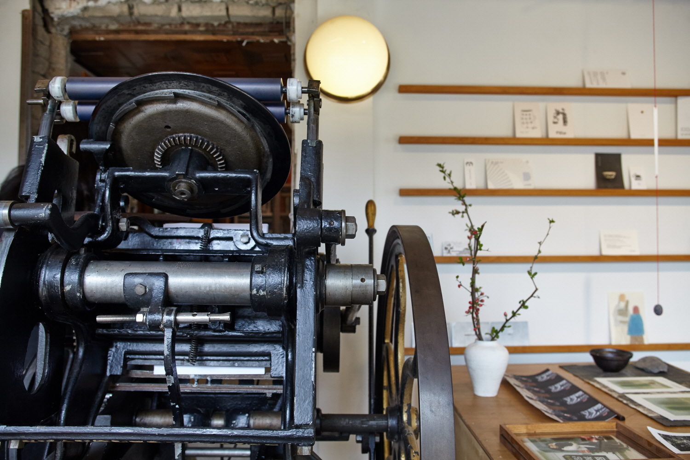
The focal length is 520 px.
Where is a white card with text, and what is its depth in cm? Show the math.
Location: (606, 78)
Edge pixels: (582, 75), (629, 79)
Size in pixels = √((629 − 582)² + (79 − 75)²) = 47 px
True size ≈ 19.9 cm
Depth = focal length × true size ÷ size in pixels = 520 × 19.9 ÷ 47 = 220.2 cm
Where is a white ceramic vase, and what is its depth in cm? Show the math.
Location: (485, 365)
Edge pixels: (485, 340), (487, 396)
Size in pixels = √((487 − 485)² + (396 − 340)²) = 56 px
True size ≈ 16.7 cm
Depth = focal length × true size ÷ size in pixels = 520 × 16.7 ÷ 56 = 155.1 cm
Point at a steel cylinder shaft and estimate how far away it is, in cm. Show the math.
Location: (179, 281)
Edge pixels: (83, 278), (249, 283)
Size in pixels = √((249 − 83)² + (283 − 278)²) = 166 px
True size ≈ 30.5 cm
Depth = focal length × true size ÷ size in pixels = 520 × 30.5 ÷ 166 = 95.5 cm
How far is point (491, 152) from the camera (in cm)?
214.7
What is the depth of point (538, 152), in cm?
216.0
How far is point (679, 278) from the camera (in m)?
2.18
